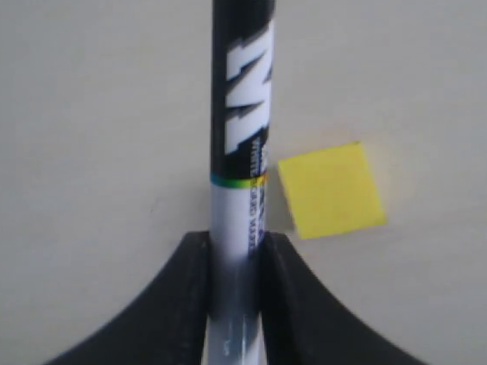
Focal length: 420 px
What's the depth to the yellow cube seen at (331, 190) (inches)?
approx. 11.6 in
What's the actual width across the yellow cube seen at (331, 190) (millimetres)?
approx. 61 mm
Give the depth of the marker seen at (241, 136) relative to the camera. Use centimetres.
approx. 9.0 cm
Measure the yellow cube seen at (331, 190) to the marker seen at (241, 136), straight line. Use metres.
approx. 0.217 m
